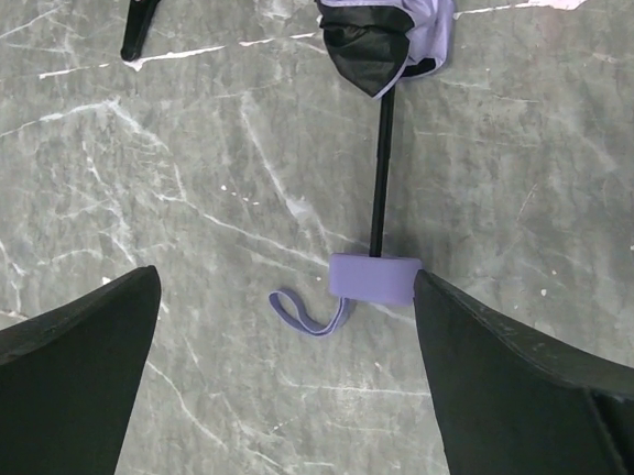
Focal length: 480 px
If you compare the small lilac handle at (375, 278) and the thin black shaft at (380, 168), the one nearest the gripper jaws is the small lilac handle.
